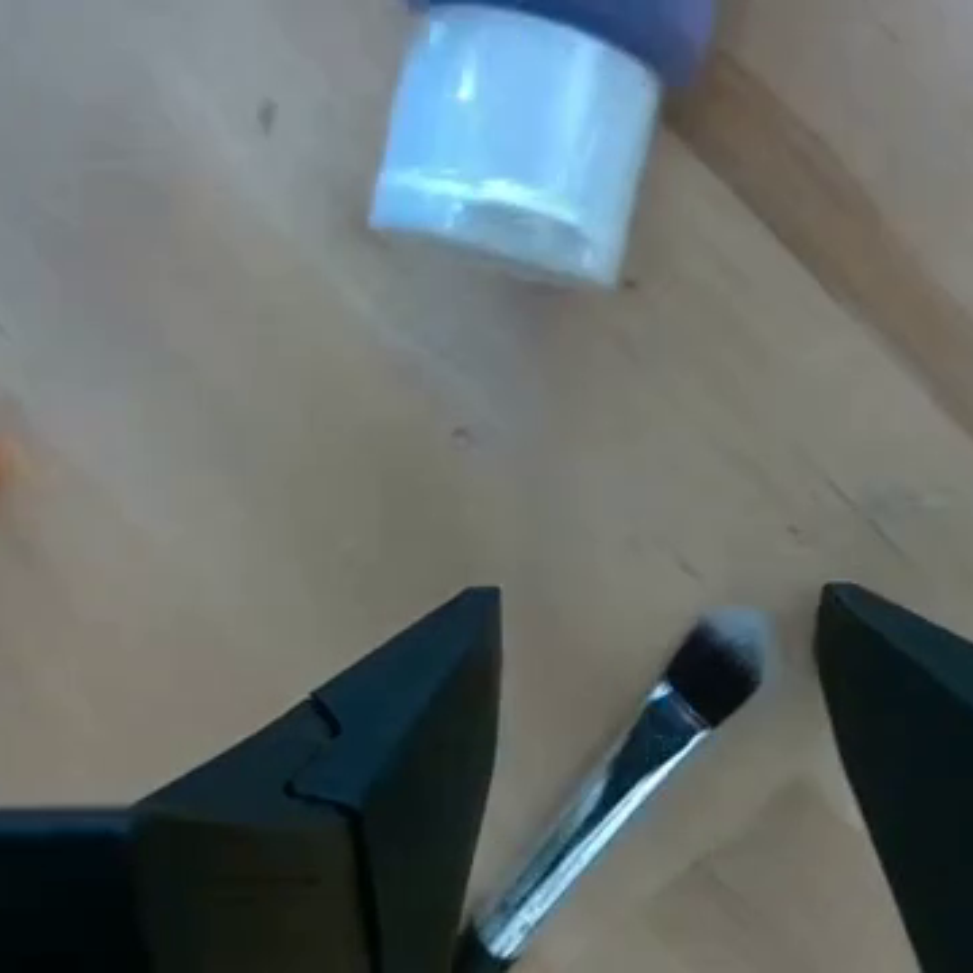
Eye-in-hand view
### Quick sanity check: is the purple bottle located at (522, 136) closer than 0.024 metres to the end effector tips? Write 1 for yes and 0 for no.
0

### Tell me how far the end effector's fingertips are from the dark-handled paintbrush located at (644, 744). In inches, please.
0.7 inches

